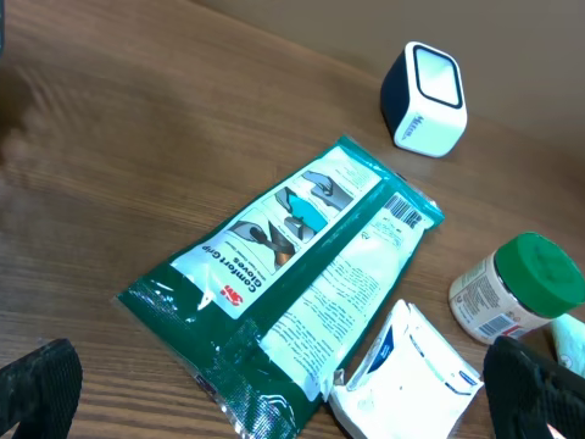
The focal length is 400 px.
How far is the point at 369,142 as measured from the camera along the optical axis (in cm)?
48.8

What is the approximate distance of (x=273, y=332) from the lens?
26.3 centimetres

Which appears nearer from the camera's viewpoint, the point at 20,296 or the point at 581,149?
the point at 20,296

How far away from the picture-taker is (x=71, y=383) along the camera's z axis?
0.294ft

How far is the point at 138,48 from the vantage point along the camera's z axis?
42.4 cm

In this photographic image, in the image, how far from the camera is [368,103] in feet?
1.814

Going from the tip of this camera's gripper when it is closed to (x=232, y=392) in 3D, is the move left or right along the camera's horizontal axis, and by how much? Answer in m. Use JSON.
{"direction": "left", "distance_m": 0.033}

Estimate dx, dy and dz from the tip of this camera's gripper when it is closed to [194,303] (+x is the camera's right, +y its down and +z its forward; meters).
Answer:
(-0.061, 0.020, 0.161)

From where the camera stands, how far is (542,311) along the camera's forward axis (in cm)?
29.8

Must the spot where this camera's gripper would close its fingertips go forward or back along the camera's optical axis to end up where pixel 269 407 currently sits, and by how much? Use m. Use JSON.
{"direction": "forward", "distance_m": 0.142}

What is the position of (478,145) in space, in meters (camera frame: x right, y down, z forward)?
(0.283, -0.112, 0.606)

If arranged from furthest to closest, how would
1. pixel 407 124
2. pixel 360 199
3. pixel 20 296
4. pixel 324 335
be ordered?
pixel 407 124
pixel 360 199
pixel 324 335
pixel 20 296

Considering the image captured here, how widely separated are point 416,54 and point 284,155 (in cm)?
23.4

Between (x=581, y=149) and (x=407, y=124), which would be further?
(x=581, y=149)

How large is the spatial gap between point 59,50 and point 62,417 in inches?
15.49

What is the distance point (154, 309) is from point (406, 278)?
0.223 meters

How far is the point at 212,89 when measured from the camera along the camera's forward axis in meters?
0.430

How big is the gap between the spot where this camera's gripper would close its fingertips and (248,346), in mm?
165

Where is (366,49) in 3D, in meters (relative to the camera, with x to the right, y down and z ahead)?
(0.111, -0.256, 0.597)

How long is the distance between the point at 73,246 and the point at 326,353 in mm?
183

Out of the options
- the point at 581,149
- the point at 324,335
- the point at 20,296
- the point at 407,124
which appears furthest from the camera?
the point at 581,149

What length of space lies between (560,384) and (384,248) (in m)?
0.283

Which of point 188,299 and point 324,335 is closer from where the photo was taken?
point 188,299

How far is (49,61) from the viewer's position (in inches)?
14.10

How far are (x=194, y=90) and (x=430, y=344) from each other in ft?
1.092

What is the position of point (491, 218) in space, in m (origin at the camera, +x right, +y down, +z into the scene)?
(0.245, -0.001, 0.489)

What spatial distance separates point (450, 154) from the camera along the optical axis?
552 millimetres
